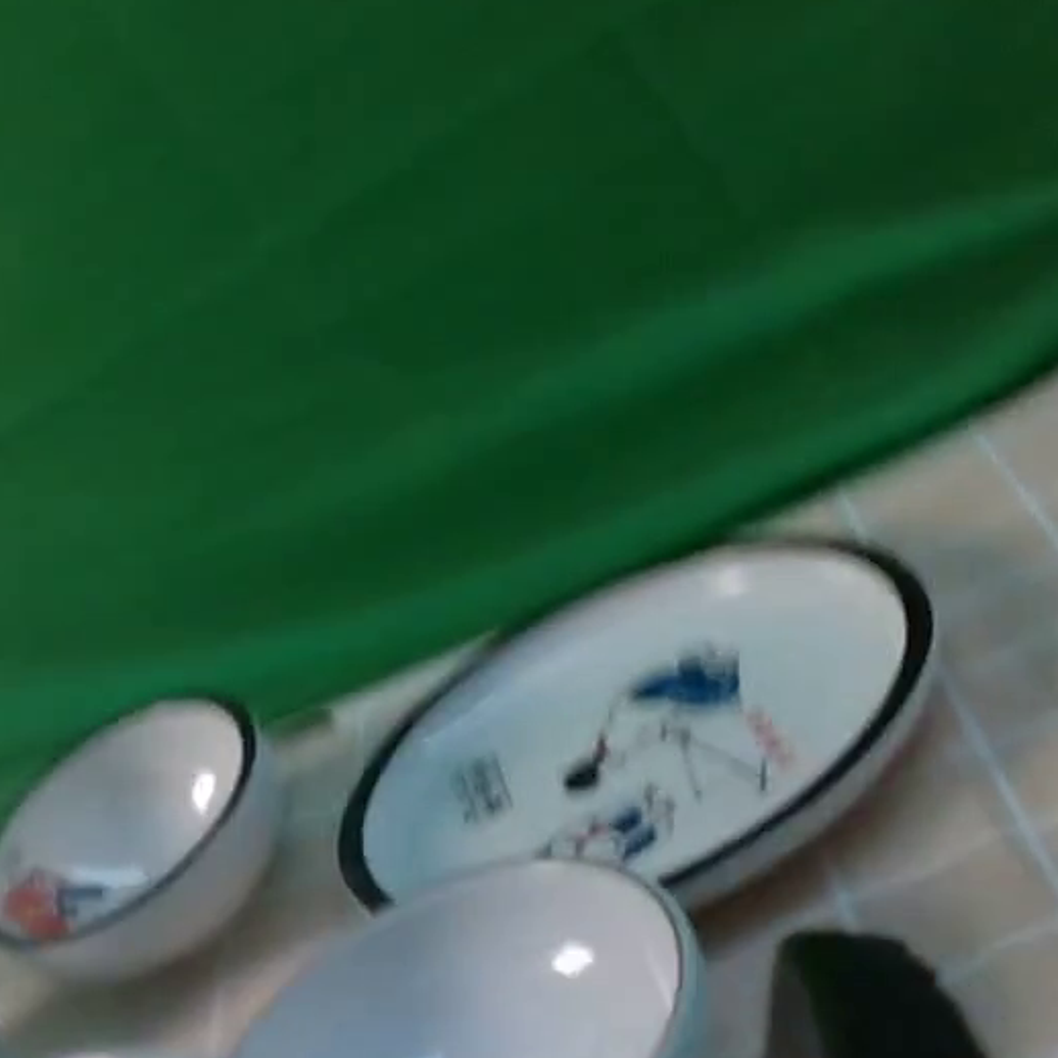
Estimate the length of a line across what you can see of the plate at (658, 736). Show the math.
True size ~ 18.5 cm
Opposite edges: (348, 882), (932, 622)
Apparent size = sqrt((932 - 348)**2 + (882 - 622)**2) = 639 px
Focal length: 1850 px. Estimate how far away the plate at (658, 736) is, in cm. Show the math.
Depth = focal length * true size / apparent size = 1850 * 18.5 / 639 = 53.6 cm
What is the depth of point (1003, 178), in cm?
62.9
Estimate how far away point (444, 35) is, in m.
0.625
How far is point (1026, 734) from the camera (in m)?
0.488
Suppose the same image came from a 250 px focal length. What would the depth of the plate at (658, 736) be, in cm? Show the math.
Depth = focal length * true size / apparent size = 250 * 18.5 / 639 = 7.2 cm
